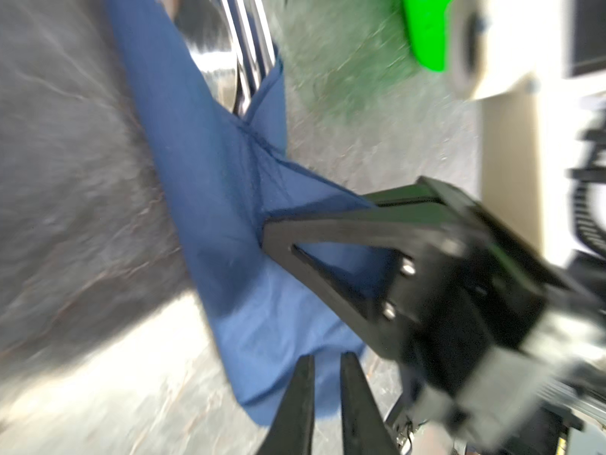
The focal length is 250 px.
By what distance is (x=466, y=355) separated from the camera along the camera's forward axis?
0.080m

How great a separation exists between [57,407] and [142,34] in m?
0.120

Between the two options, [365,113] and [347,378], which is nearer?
[347,378]

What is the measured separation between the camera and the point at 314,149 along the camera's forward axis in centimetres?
14.5

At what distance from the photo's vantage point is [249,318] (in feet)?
0.431

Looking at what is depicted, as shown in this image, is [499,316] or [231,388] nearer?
[499,316]

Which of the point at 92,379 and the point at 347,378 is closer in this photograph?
the point at 347,378

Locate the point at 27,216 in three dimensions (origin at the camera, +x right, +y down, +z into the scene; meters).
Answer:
(-0.080, -0.003, 0.081)

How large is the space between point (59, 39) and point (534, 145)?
0.144 m

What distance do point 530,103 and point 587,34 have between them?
0.057 ft

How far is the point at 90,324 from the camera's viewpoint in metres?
0.096

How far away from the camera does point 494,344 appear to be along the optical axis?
7.0cm

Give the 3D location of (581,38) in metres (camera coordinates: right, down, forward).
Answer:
(0.073, -0.046, 0.060)

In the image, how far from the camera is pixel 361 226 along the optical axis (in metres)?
0.096

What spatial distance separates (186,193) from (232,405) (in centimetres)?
11.0

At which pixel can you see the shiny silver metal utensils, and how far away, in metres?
(210, 59), 0.103 metres

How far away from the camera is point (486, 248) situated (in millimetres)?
82

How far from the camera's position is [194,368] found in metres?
0.124
